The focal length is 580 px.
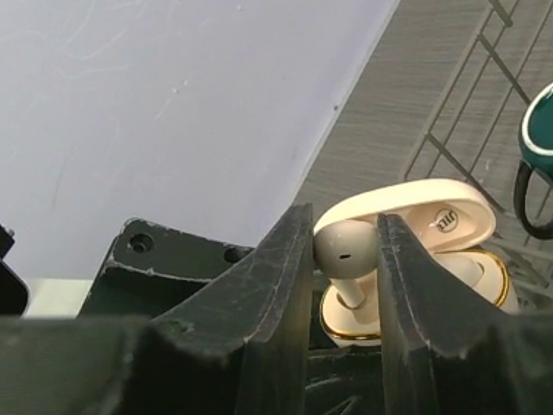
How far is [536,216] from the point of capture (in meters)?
0.462

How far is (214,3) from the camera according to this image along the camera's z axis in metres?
0.676

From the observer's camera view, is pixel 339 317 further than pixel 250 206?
No

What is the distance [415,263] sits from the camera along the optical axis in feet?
0.346

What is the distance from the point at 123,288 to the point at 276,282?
0.109m

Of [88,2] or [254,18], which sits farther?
[254,18]

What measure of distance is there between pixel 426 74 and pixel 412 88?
0.075 feet

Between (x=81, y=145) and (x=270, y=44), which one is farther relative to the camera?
(x=270, y=44)

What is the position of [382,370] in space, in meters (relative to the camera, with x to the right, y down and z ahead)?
(0.029, 0.045, 0.159)

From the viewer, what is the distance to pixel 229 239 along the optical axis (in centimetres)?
75.2

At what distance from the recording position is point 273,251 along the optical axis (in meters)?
0.116

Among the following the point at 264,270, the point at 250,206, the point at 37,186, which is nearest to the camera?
the point at 264,270

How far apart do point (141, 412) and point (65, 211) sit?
24.50 inches

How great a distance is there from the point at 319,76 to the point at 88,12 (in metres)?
0.311

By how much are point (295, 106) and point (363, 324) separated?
63.6cm

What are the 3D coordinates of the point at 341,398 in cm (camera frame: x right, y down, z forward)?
(1.9, 5.4, 16.6)

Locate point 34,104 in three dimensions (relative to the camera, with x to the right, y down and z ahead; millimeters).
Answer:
(-235, -102, 591)

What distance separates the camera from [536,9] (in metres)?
0.572

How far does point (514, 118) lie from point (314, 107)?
32.1 cm

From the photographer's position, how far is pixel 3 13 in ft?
1.833

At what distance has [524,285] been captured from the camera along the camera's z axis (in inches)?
15.96

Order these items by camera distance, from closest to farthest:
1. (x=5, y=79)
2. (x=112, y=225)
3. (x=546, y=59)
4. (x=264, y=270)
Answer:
(x=264, y=270) → (x=546, y=59) → (x=5, y=79) → (x=112, y=225)

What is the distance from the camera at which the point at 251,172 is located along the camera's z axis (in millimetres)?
750
